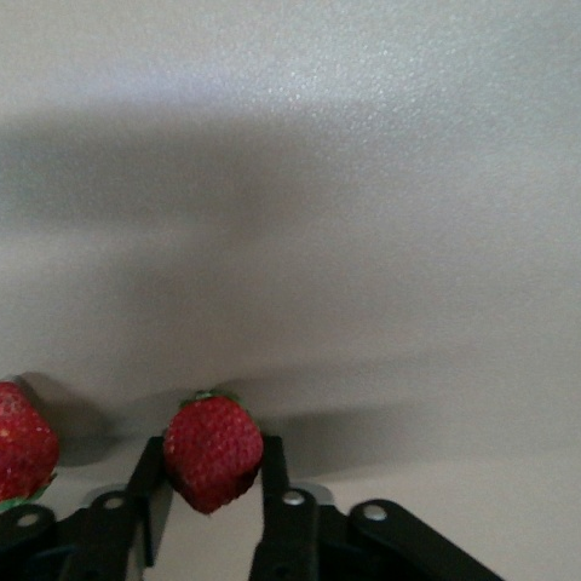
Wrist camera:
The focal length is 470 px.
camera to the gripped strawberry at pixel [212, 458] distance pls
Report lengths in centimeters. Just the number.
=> 13.7
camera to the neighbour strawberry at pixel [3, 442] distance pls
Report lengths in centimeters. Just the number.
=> 13.8
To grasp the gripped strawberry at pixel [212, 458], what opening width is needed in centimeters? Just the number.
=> 3.0
